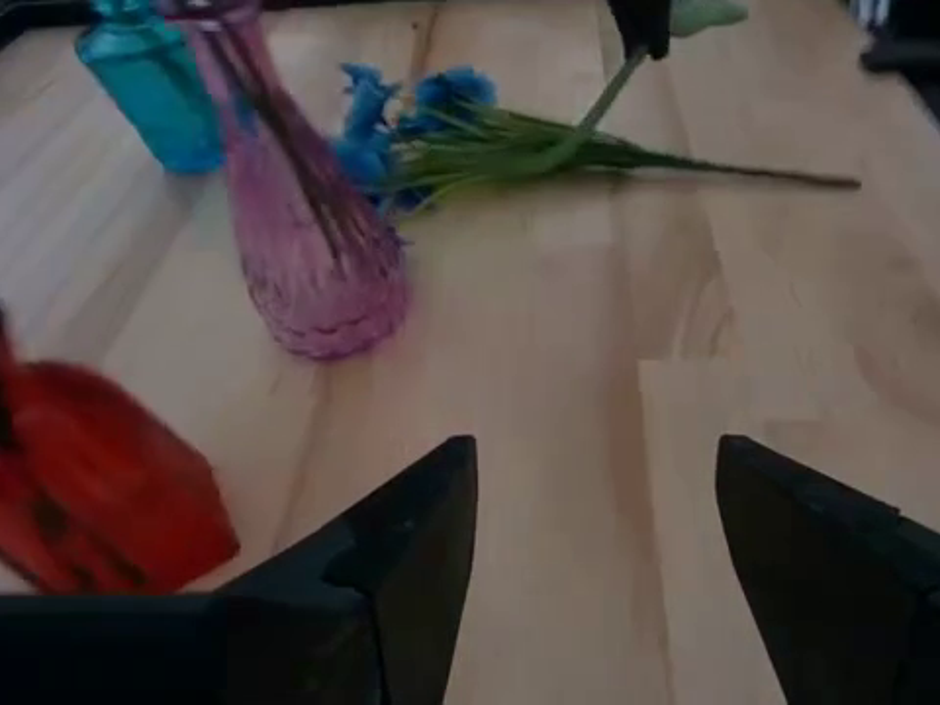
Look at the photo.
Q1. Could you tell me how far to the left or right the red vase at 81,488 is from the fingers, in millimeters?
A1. Left 147 mm

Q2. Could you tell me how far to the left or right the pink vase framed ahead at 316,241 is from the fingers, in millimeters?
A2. Left 101 mm

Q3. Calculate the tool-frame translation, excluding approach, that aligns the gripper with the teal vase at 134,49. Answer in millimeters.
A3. Left 241 mm and up 98 mm

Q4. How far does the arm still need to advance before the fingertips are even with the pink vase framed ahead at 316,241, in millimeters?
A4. About 155 mm

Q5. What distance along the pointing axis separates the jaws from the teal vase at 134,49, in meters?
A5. About 0.291 m

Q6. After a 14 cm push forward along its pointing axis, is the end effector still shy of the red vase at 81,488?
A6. No

